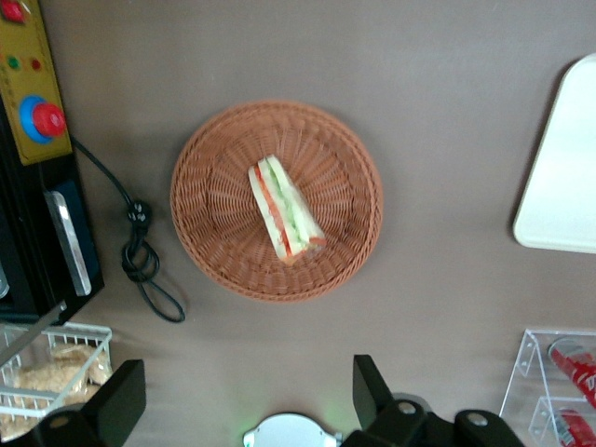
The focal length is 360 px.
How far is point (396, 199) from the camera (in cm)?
54.2
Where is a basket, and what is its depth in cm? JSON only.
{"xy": [209, 237], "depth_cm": 55.3}
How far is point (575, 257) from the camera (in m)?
0.561
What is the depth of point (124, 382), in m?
0.142
